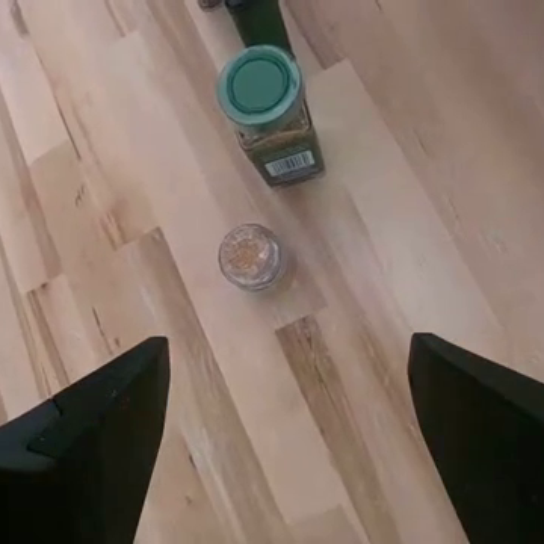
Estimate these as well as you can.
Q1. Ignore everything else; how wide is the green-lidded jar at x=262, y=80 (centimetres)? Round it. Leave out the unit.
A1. 4

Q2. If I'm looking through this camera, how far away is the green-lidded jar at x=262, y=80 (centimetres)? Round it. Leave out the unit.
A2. 25

